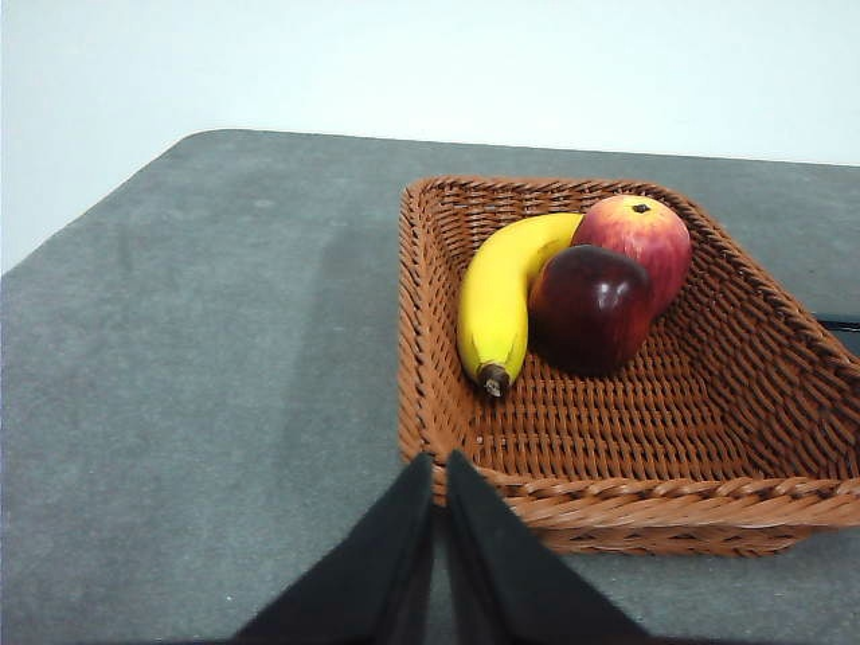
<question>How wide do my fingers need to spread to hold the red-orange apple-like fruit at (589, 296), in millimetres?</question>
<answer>62 mm</answer>
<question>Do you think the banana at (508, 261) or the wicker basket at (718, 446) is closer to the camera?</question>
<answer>The wicker basket</answer>
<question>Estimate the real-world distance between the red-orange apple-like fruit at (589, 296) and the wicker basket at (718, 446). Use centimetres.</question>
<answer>9.2 cm</answer>
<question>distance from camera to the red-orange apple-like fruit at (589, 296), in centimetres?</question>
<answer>29.9 cm</answer>
